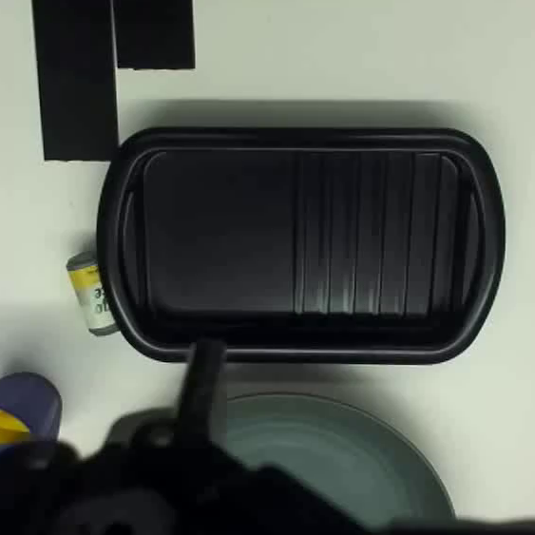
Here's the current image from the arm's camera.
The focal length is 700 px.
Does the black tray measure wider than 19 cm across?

No

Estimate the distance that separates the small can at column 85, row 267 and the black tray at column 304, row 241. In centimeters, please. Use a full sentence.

The black tray at column 304, row 241 lies at a distance from the small can at column 85, row 267 of about 14.4 cm.

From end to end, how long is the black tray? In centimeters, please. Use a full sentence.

End to end, the black tray spans about 25.6 cm.

